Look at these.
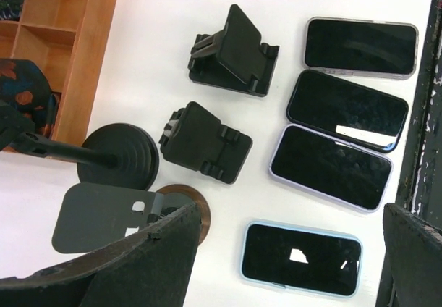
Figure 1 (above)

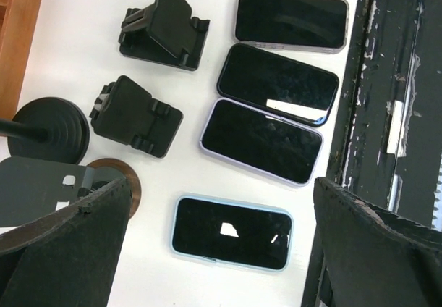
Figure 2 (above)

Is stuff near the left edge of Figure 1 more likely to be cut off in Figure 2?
yes
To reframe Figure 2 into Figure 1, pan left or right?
left
